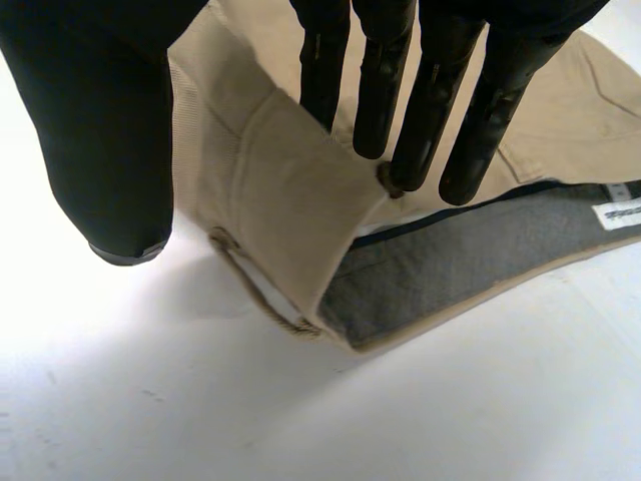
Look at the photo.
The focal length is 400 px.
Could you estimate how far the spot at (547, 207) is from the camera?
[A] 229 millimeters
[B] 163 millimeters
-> A
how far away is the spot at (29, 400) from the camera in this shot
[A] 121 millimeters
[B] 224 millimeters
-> A
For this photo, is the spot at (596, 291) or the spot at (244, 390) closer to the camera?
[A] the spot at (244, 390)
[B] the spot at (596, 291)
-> A
